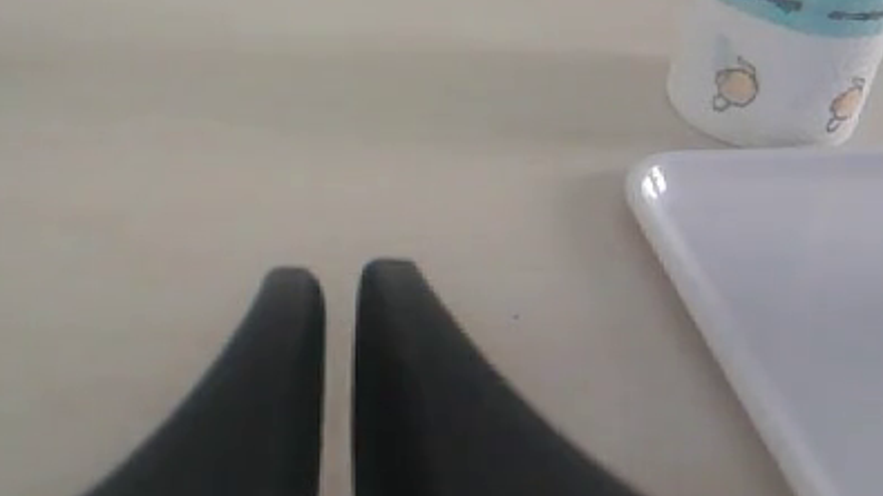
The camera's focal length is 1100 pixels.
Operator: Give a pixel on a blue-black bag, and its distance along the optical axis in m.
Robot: Not in this picture.
